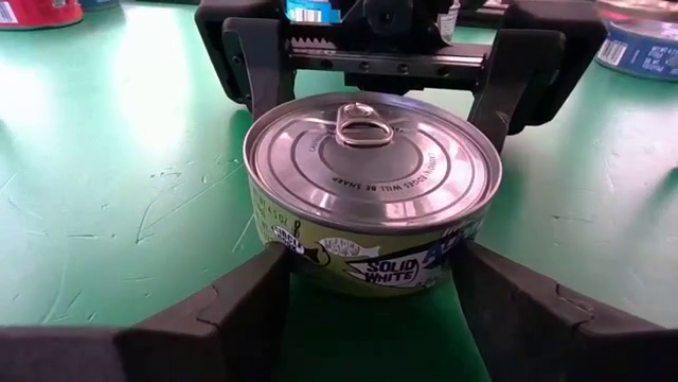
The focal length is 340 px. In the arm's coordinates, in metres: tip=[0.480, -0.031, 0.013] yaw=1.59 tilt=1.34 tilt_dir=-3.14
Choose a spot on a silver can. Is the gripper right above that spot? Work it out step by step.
Silver can: at (375, 169)
Where the gripper would land: (373, 253)
Error right in the picture ≈ -0.002 m
Error up in the picture ≈ 0.009 m
Picture right, in the arm's axes = (cos(yaw), sin(yaw)) = (cos(1.59), sin(1.59)) = (-0.019, 1.000)
Picture up, in the arm's axes = (-sin(yaw), cos(yaw)) = (-1.000, -0.019)
Move = error right × picture right + error up × picture up = -0.002 × (-0.019, 1.000) + 0.009 × (-1.000, -0.019) = (-0.009, -0.002) m
Goal = tip + move = (0.480, -0.031) + (-0.009, -0.002) = (0.471, -0.033) m
Length of the move = √((-0.009)² + (-0.002)²) = 0.009 m
Lined up (within 0.02 m)? 0.009 < 0.02, so yes
